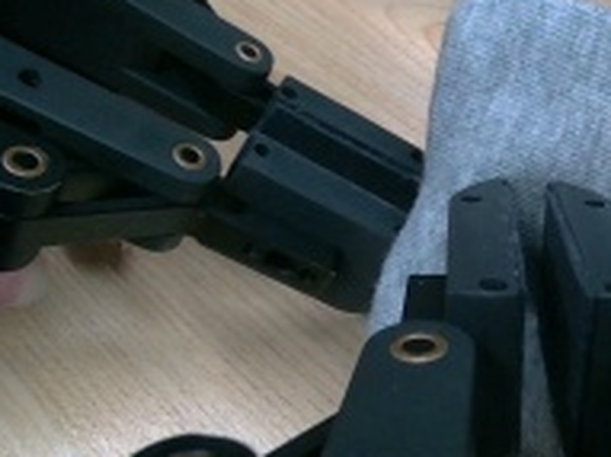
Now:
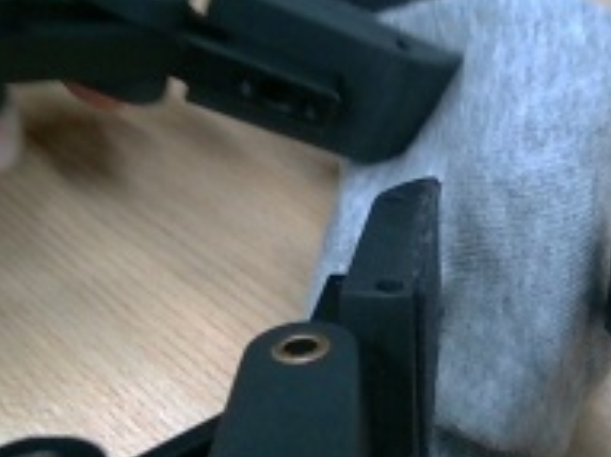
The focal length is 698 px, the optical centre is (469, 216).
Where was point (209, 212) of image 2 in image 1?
hidden
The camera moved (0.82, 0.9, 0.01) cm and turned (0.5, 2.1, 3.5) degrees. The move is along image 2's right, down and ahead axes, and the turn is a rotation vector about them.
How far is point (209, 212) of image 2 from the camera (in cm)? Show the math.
Same point in image 1: hidden, so can't triangulate
Estimated depth ≈ 15.2 cm
